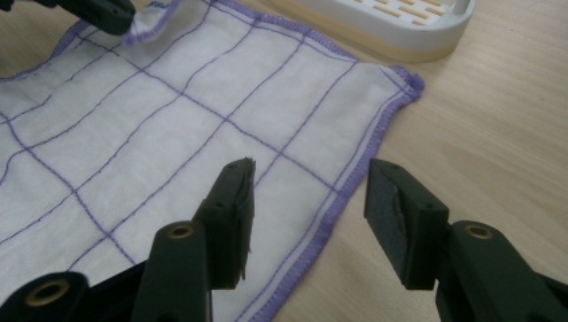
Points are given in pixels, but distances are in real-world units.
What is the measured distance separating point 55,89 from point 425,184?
10.28 inches

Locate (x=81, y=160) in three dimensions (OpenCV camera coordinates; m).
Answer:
(-0.126, -0.001, 0.181)

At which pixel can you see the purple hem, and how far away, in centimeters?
(348, 187), 15.4 centimeters

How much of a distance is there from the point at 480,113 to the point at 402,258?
0.138m

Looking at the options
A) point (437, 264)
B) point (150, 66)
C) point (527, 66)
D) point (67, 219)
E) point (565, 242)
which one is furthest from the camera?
point (150, 66)

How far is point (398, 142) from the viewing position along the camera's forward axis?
0.165 metres

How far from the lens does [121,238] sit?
15.3 centimetres

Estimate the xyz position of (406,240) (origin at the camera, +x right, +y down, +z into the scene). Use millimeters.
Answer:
(31, 20, 73)

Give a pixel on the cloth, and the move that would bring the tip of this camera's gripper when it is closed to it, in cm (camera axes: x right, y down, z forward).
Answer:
(168, 126), offset (-8.3, -3.1, 7.5)

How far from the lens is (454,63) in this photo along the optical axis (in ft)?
0.627

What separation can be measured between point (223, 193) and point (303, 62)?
0.153 m

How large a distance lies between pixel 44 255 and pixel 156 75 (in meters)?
0.132

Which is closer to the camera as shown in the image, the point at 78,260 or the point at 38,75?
the point at 78,260

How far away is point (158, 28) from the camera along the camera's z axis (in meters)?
0.220

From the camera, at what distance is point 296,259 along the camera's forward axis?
0.454ft

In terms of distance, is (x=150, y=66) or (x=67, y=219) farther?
(x=150, y=66)

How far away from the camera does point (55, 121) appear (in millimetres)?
200

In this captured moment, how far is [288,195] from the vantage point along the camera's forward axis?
0.156m

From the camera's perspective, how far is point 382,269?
13.3cm
